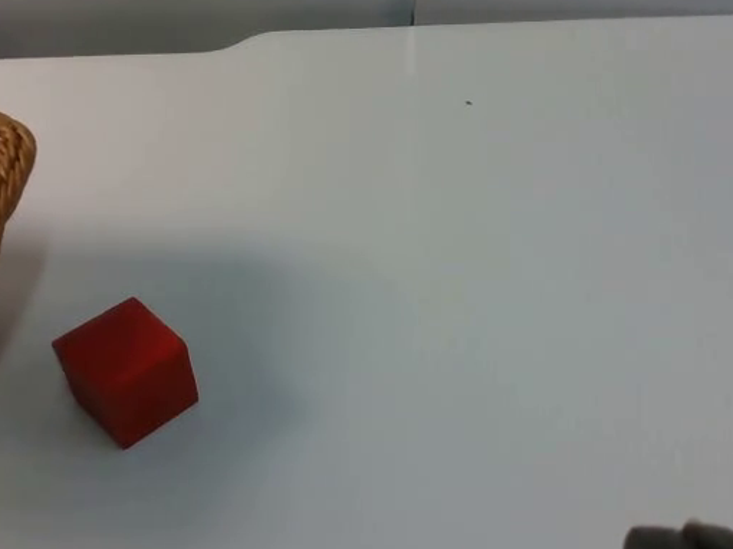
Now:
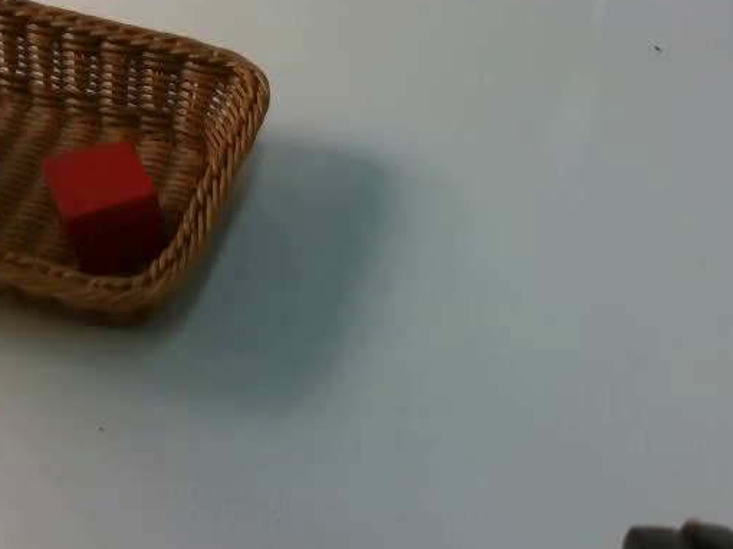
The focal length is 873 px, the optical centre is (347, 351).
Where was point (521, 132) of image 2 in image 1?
[355, 202]
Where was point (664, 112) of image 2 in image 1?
[486, 169]
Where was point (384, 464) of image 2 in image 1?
[253, 547]
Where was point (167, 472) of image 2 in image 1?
out of view
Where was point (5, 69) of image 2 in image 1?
out of view
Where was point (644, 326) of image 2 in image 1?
[491, 371]
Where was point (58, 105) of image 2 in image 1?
out of view
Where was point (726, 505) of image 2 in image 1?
[588, 533]
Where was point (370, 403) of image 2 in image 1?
[233, 486]
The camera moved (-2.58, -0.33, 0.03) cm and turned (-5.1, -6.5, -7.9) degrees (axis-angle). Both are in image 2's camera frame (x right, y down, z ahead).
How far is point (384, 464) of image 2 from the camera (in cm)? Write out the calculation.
Match in image 1: (253, 547)
Lens distortion: small
Without the rotation = (253, 547) rotated by (5.1, 6.5, 7.9) degrees = (333, 458)
Parallax in x = 333 - 384 = -51 px
Pixels from centre = 333 - 347 = -14 px
Depth = (focal length * move right - pixels from centre * move ahead) / parallax = (873 * (-2.58) - (-14) * 0.03) / (-51) = (-2252.34 - (-0.42)) / (-51) = -2251.92 / (-51) = 44.2 cm
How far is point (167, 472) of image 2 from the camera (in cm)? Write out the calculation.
Match in image 1: out of view, so can't triangulate
Estimated depth ≈ 43.8 cm
